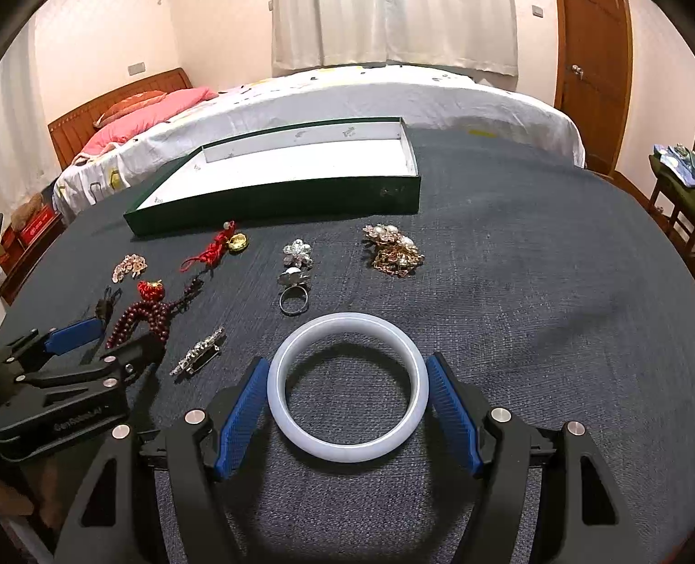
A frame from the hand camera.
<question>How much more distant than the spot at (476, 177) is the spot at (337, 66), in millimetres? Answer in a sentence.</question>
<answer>Behind the spot at (476, 177), at a greater camera distance, sits the spot at (337, 66), by 1170 mm.</answer>
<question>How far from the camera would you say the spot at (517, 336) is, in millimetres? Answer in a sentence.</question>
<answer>The estimated depth of the spot at (517, 336) from the camera is 132 mm.</answer>
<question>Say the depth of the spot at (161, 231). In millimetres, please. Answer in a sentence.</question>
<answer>By my estimate, the spot at (161, 231) is 257 mm from the camera.</answer>
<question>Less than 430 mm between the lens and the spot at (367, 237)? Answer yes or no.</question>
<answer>yes</answer>
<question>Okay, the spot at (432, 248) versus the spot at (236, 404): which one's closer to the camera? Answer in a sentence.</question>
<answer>Between the spot at (432, 248) and the spot at (236, 404), the one that comes first in depth is the spot at (236, 404).</answer>
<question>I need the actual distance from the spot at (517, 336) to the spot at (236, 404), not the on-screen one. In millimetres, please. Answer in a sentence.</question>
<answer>The spot at (517, 336) and the spot at (236, 404) sit about 141 mm from each other.</answer>
